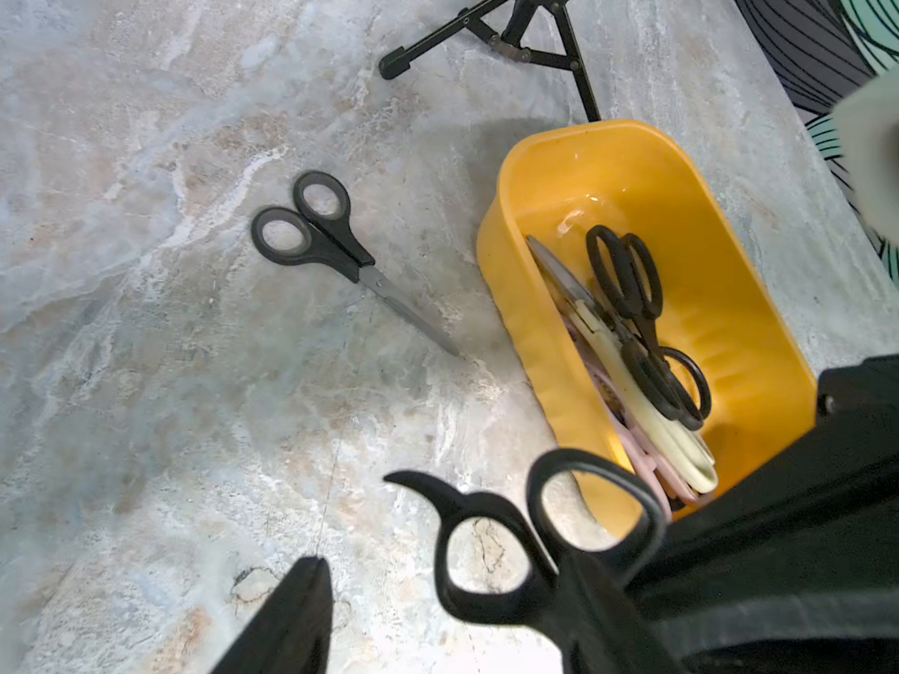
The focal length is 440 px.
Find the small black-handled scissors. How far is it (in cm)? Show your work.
Pixel: (632, 287)
Edge pixels: (601, 225), (691, 429)
Span in the image = sqrt((691 - 601)**2 + (429 - 225)**2) = 223 px
True span ~ 13.8 cm
Distance from the camera = focal length * true span / span in the image = 440 * 13.8 / 223 = 27.2 cm
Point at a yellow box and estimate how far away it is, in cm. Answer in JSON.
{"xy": [611, 173], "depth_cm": 31.6}
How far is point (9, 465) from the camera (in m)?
0.188
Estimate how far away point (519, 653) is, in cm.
23.1
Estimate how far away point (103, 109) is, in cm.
24.8
